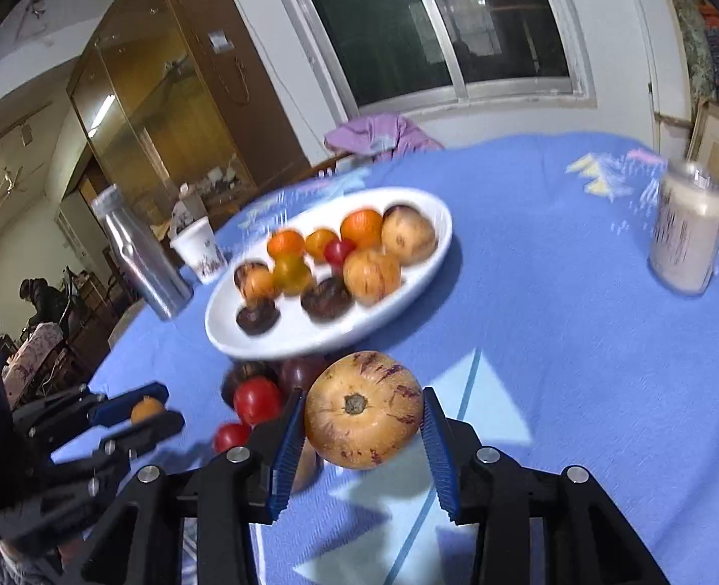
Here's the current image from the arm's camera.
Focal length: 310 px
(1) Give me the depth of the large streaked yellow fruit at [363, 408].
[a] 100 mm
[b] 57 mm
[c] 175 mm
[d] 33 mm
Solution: [a] 100 mm
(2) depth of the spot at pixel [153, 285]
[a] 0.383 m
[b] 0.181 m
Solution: [a] 0.383 m
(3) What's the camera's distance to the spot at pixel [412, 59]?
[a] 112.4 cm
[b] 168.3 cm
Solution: [a] 112.4 cm
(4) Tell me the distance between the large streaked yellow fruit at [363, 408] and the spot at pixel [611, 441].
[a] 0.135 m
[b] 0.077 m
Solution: [a] 0.135 m
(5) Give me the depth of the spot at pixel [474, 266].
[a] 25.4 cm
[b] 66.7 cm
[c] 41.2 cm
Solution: [a] 25.4 cm
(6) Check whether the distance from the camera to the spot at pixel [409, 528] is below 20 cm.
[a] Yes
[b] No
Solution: [a] Yes
